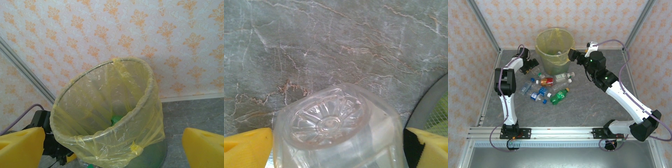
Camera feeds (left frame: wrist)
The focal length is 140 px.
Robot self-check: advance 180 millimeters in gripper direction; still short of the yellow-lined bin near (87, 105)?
Yes

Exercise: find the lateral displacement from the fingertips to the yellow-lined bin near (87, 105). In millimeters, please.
84 millimeters to the left

